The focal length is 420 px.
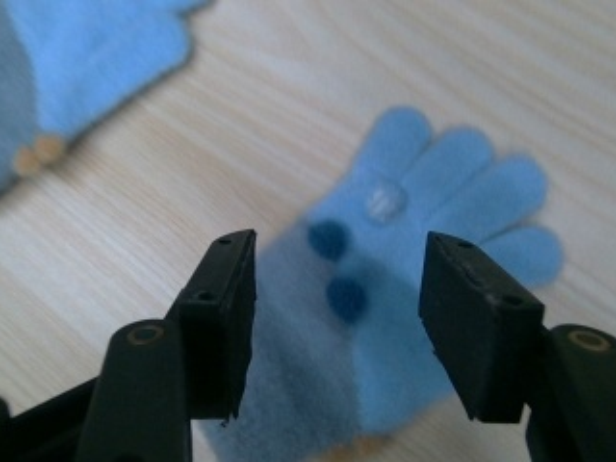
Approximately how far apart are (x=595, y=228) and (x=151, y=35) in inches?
6.50

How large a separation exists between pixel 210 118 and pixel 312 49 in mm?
45

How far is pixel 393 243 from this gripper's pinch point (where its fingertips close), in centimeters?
2.8

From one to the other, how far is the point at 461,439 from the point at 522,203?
7.8cm

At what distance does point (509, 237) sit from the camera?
13.7 centimetres

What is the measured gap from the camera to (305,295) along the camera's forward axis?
5.25 inches

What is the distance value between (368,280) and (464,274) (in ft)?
0.18

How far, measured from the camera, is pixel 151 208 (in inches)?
5.93

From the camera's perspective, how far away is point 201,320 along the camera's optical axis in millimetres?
69

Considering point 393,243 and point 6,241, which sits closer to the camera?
point 393,243

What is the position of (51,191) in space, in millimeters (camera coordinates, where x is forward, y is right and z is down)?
(155, -97, -15)

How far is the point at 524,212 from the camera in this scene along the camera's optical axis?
0.14 metres

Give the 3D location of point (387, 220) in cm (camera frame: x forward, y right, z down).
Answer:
(13.3, 2.5, -0.3)

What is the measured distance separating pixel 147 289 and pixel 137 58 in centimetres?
8.3

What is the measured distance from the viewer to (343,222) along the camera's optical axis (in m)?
0.13

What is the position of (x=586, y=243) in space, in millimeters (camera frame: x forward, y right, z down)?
(135, 89, 4)

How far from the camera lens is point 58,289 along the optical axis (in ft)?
0.49

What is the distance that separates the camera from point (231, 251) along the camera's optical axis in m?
0.09

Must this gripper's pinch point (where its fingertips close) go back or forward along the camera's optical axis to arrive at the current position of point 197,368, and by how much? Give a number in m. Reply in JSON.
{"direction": "back", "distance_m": 0.041}

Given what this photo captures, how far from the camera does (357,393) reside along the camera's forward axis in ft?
0.43

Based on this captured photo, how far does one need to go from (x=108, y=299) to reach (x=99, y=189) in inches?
1.61

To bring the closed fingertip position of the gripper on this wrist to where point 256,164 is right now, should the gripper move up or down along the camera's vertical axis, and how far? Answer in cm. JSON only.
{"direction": "up", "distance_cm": 3.0}

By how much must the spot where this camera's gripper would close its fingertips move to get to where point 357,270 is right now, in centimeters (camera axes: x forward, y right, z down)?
(2.0, 0.9, 0.6)
